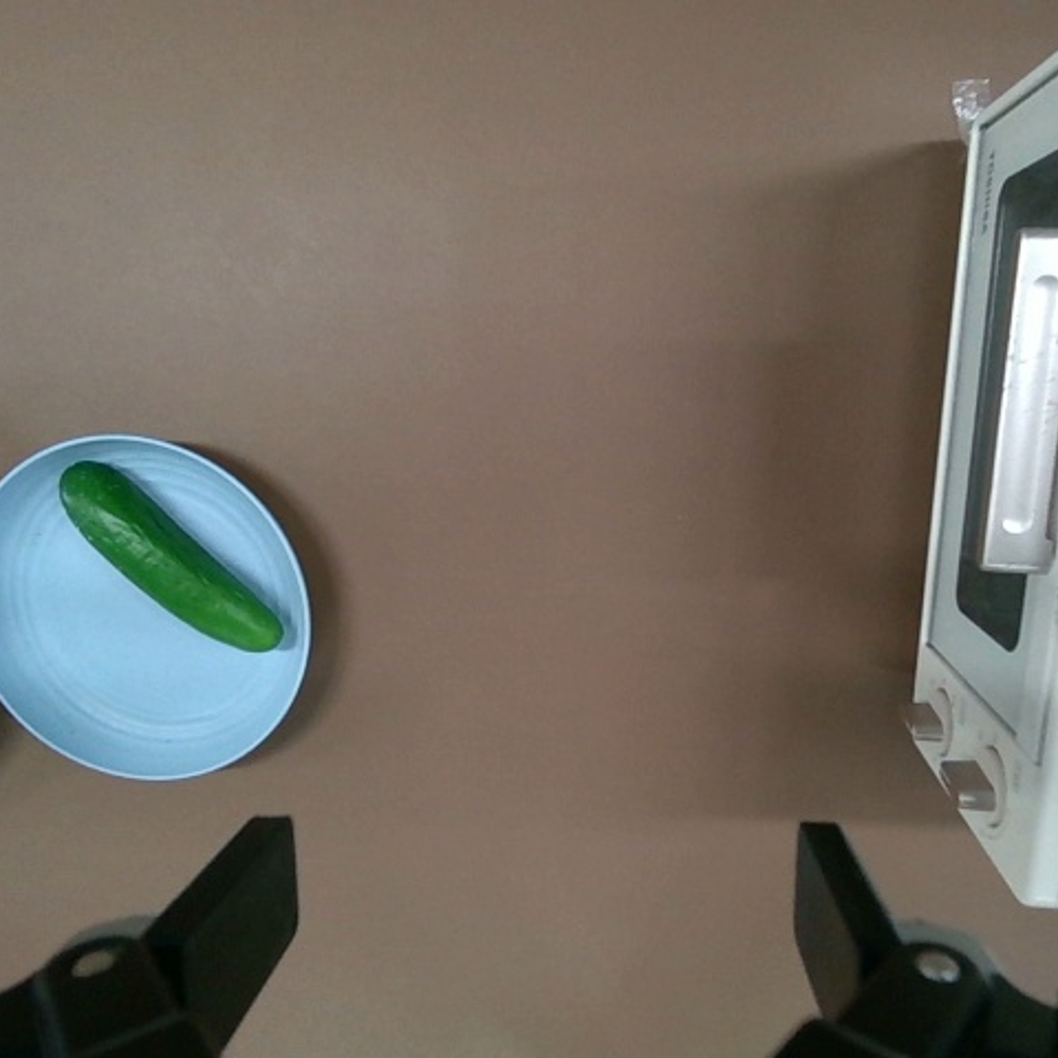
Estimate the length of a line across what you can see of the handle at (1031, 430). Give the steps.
True size ≈ 13.2 cm
Endpoints: (1013, 571), (1057, 230)
Size in the image = √((1057 - 1013)² + (571 - 230)²) = 344 px
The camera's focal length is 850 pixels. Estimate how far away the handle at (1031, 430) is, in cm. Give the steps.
Depth = focal length · true size / size in the image = 850 · 13.2 / 344 = 32.6 cm
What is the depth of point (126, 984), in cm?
9.0
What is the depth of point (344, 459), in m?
0.532
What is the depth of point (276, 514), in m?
0.539
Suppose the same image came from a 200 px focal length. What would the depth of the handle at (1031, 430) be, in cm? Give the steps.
Depth = focal length · true size / size in the image = 200 · 13.2 / 344 = 7.7 cm
